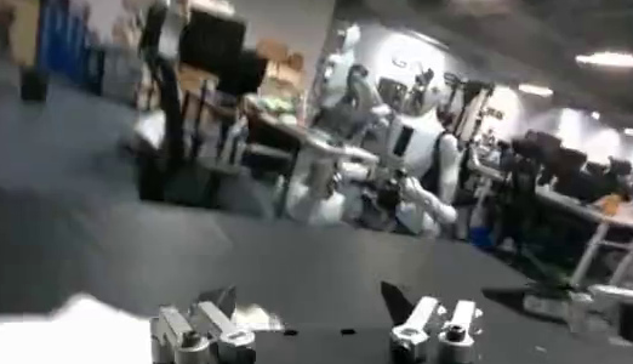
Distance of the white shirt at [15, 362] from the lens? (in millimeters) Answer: About 257 millimeters.
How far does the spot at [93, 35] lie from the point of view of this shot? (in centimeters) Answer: About 611 centimeters.
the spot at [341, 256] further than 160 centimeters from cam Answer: No.
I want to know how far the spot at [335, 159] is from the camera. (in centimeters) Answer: About 185 centimeters.
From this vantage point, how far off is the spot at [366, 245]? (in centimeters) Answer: About 70 centimeters.
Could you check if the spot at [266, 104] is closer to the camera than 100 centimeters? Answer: No.
